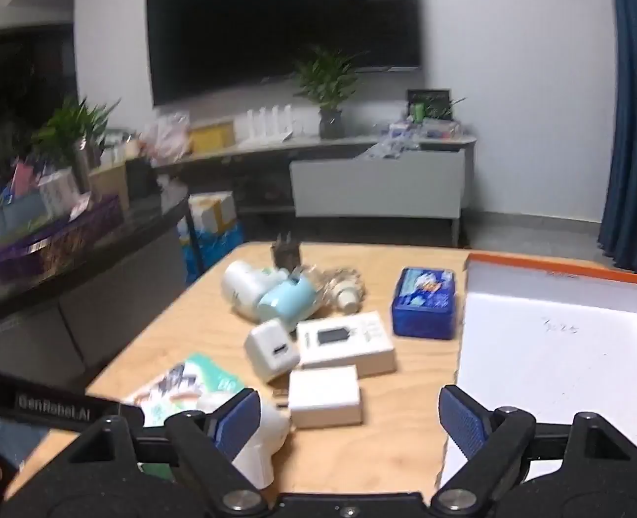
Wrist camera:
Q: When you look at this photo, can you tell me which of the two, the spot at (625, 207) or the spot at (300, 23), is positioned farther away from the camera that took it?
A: The spot at (300, 23).
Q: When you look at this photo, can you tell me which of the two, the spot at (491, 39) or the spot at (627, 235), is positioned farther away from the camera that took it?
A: The spot at (491, 39).
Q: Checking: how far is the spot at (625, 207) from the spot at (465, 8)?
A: 124cm.
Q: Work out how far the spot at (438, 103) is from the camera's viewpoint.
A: 162cm.
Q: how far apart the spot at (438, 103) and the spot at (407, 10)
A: 50cm.
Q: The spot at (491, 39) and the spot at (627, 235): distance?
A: 117cm.
